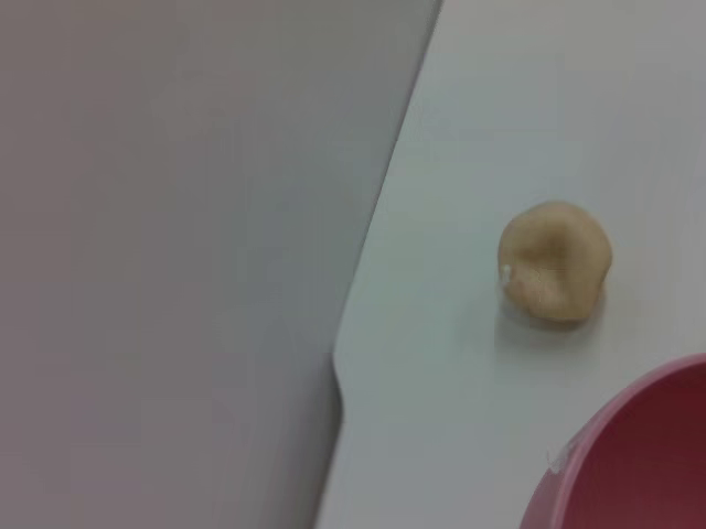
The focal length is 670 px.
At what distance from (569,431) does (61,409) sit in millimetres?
231

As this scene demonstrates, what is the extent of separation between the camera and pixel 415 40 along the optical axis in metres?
0.557

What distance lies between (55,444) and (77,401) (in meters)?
0.019

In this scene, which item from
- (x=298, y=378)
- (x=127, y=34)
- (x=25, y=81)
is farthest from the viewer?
(x=298, y=378)

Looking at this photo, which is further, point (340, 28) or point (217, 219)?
point (340, 28)

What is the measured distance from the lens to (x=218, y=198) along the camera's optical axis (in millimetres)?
367

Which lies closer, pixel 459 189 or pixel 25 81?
pixel 25 81

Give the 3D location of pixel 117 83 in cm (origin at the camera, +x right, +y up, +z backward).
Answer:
(-10.7, 8.7, -32.0)

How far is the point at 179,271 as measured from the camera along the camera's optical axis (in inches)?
13.43

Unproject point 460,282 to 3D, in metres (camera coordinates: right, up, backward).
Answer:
(0.070, -0.010, -0.409)

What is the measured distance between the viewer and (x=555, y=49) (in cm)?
48.7

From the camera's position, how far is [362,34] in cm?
49.3

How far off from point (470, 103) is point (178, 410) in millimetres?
310

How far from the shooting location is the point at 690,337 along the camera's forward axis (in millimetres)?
318

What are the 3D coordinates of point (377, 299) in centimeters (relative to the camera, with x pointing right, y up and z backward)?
(2.1, -2.1, -43.8)

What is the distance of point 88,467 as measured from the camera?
294 mm

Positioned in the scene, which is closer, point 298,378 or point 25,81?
point 25,81

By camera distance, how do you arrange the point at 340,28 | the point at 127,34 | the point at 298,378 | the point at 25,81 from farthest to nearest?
1. the point at 340,28
2. the point at 298,378
3. the point at 127,34
4. the point at 25,81

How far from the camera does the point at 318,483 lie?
413 millimetres

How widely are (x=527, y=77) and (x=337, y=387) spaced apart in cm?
25.8

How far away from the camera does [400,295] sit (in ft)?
1.409

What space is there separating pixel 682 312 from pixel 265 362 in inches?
8.61

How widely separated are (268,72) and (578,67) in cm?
21.4
